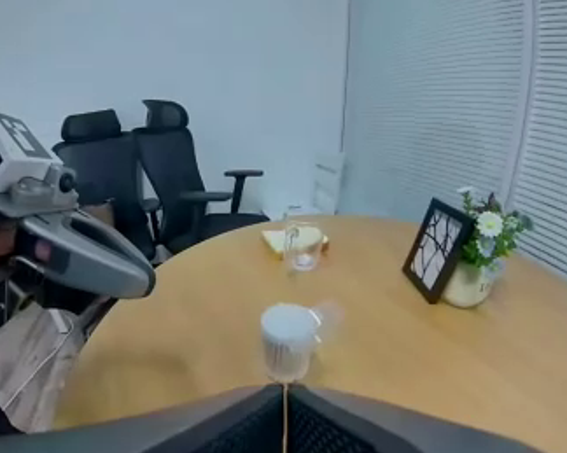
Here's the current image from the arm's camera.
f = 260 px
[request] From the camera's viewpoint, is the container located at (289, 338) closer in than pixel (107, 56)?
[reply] Yes
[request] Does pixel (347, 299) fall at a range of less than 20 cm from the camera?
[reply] No
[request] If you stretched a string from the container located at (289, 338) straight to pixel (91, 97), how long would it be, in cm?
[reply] Somewhere around 189.9 cm.
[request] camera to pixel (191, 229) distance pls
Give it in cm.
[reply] Maybe 139.5 cm.
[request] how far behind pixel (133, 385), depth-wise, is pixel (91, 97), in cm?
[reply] About 114.7 cm.
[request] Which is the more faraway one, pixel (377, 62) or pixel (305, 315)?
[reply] That would be pixel (377, 62).
